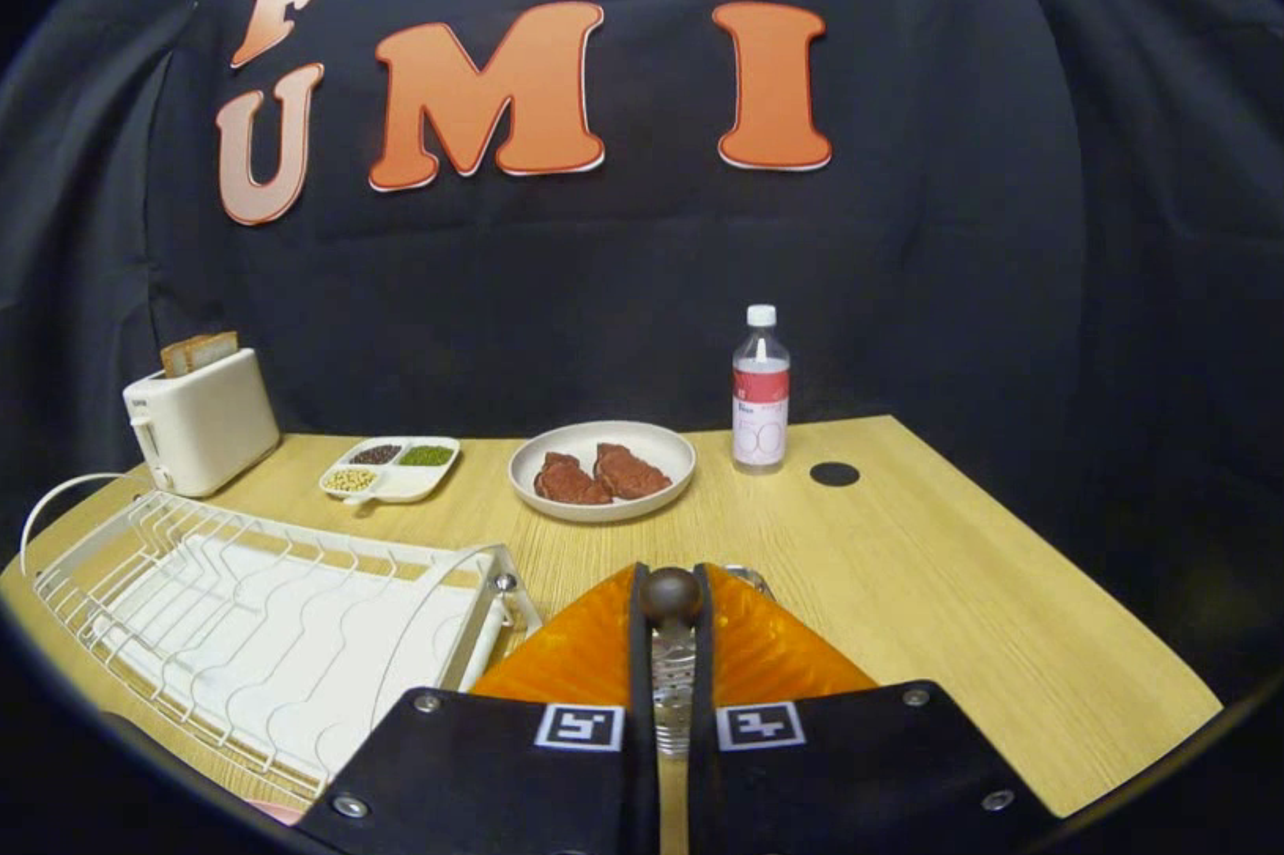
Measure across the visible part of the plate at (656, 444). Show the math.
Actual size ≈ 18.8 cm
Opposite edges: (509, 471), (692, 471)
Apparent size = 692 − 509 = 183 px
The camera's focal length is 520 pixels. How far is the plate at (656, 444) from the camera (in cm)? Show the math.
Distance = focal length × actual size / apparent size = 520 × 18.8 / 183 = 53.4 cm
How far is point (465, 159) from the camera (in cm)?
58.5
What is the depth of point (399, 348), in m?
0.66
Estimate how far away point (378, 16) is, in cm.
51.4
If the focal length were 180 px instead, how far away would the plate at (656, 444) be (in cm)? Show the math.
Distance = focal length × actual size / apparent size = 180 × 18.8 / 183 = 18.5 cm
